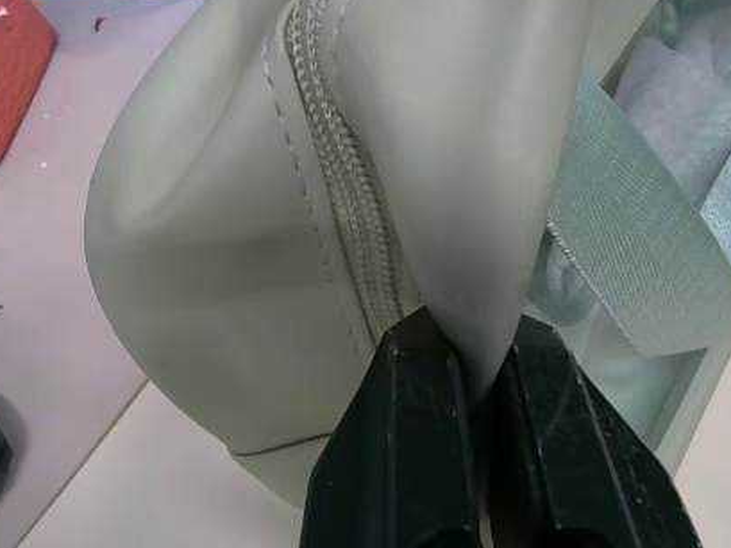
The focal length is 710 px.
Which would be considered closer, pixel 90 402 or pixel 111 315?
pixel 111 315

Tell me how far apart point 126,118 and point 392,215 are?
0.149 feet

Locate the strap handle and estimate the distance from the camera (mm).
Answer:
[646, 238], 116 mm

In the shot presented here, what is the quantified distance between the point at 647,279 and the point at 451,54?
0.205 feet

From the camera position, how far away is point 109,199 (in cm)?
10.3

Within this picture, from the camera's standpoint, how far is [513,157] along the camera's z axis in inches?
2.87

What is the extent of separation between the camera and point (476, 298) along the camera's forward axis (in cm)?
7.7

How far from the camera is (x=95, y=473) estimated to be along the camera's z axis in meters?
0.265

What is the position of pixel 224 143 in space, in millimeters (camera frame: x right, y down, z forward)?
(-19, -17, 96)

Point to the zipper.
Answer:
(352,166)

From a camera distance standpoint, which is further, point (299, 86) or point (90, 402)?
point (90, 402)

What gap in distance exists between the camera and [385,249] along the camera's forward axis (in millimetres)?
99

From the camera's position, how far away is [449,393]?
0.071m

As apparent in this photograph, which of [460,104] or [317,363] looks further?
[317,363]

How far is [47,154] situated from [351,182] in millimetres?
358

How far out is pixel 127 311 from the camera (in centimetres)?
11.0

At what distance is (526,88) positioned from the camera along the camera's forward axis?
3.00 inches

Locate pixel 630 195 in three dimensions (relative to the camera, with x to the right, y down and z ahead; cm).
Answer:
(4.2, -1.3, 11.1)

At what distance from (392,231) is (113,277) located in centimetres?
4.3
